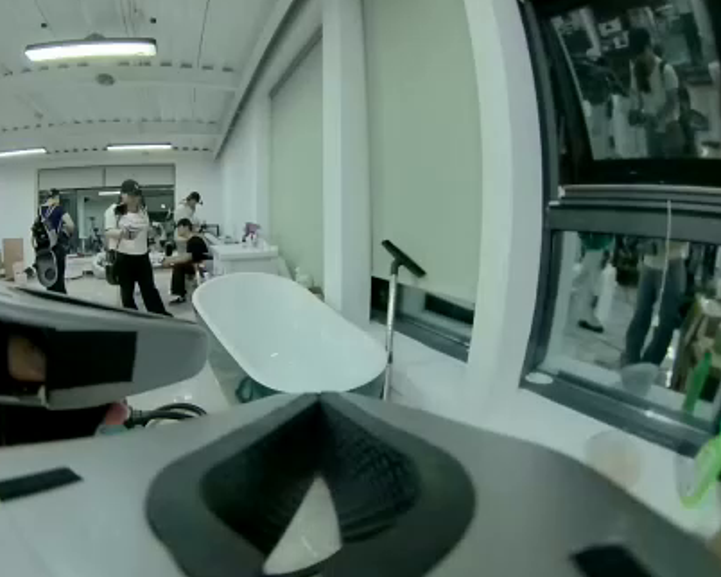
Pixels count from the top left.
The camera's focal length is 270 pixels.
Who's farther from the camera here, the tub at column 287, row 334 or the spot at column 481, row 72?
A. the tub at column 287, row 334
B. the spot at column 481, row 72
A

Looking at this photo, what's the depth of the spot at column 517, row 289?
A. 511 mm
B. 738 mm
B

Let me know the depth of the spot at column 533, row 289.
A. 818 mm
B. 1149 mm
A

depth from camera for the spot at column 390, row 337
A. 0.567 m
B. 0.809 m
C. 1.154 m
C

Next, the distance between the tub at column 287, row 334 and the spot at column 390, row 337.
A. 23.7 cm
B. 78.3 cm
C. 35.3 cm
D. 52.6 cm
B

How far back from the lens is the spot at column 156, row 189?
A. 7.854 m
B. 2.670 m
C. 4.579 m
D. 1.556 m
C

